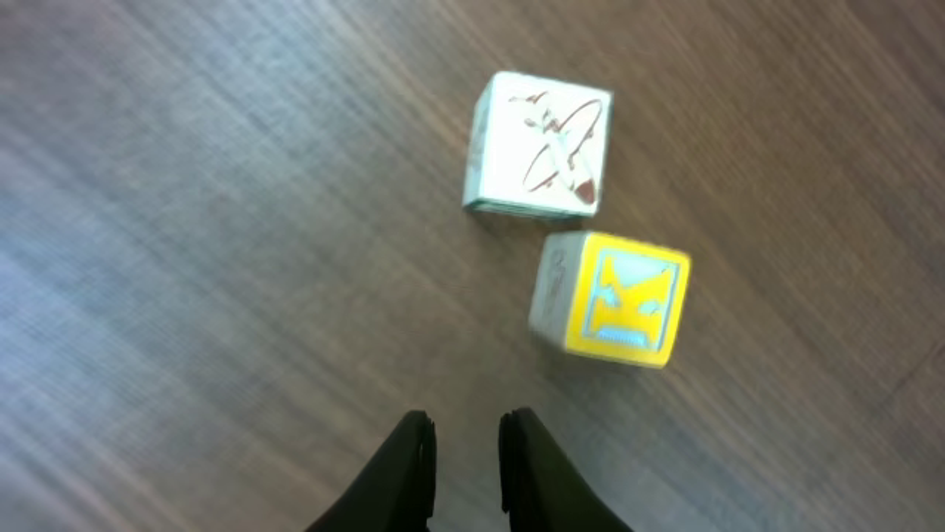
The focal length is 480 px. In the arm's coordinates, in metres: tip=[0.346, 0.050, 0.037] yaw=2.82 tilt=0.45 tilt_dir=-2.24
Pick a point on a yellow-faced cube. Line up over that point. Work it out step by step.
Yellow-faced cube: pixel (612, 278)
Spot straight below the gripper: (443, 373)
Error right in the picture ≈ 0.039 m
Error up in the picture ≈ 0.030 m
Picture right, in the arm's axes = (cos(yaw), sin(yaw)) = (cos(2.82), sin(2.82)) = (-0.949, 0.316)
Picture up, in the arm's axes = (-sin(yaw), cos(yaw)) = (-0.316, -0.949)
Move = error right × picture right + error up × picture up = 0.039 × (-0.949, 0.316) + 0.030 × (-0.316, -0.949) = (-0.046, -0.016) m
Goal = tip + move = (0.346, 0.050) + (-0.046, -0.016) = (0.300, 0.034) m
Distance to move = √((-0.046)² + (-0.016)²) = 0.049 m
Lined up before moving (within 0.02 m)? 0.049 ≥ 0.02, so no
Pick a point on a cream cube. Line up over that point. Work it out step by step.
Cream cube: pixel (542, 117)
Spot straight below the gripper: (443, 373)
Error right in the picture ≈ 0.020 m
Error up in the picture ≈ 0.068 m
Picture right, in the arm's axes = (cos(yaw), sin(yaw)) = (cos(2.82), sin(2.82)) = (-0.949, 0.316)
Picture up, in the arm's axes = (-sin(yaw), cos(yaw)) = (-0.316, -0.949)
Move = error right × picture right + error up × picture up = 0.020 × (-0.949, 0.316) + 0.068 × (-0.316, -0.949) = (-0.040, -0.058) m
Goal = tip + move = (0.346, 0.050) + (-0.040, -0.058) = (0.306, -0.008) m
Distance to move = √((-0.040)² + (-0.058)²) = 0.070 m
Lined up before moving (within 0.02 m)? 0.070 ≥ 0.02, so no
